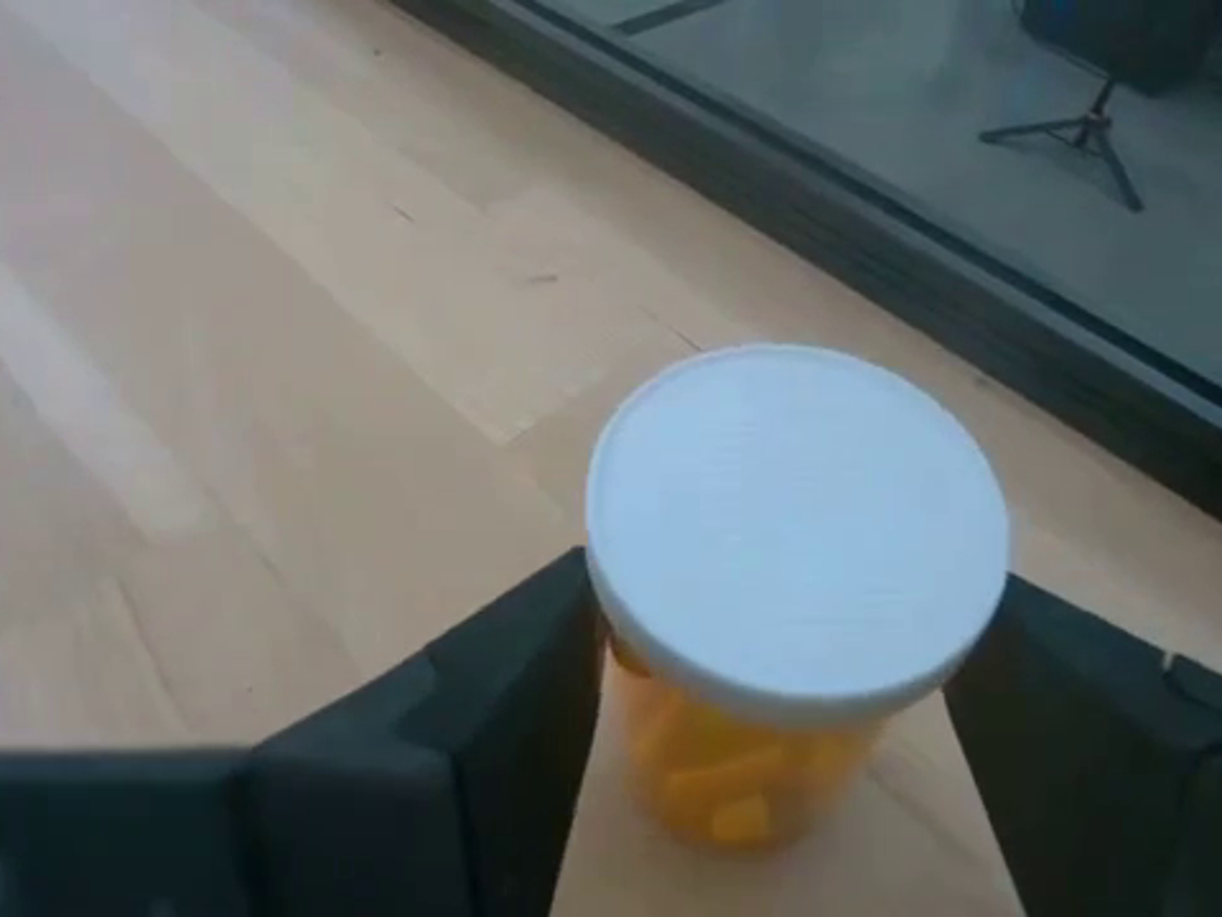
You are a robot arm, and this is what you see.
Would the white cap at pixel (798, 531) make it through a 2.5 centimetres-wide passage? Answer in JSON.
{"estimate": false}
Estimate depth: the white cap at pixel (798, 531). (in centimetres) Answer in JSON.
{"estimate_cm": 8.6}
